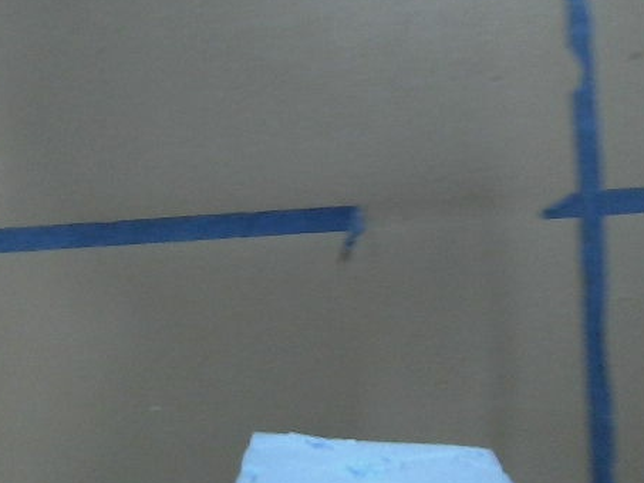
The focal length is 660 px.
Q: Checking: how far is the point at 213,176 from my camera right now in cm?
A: ~26 cm
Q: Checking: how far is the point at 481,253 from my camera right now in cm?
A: ~26 cm
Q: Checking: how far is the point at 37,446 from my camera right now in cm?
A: ~26 cm
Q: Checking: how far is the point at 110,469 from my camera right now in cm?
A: ~26 cm
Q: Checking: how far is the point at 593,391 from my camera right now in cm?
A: ~26 cm
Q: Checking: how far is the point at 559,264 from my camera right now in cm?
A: ~26 cm
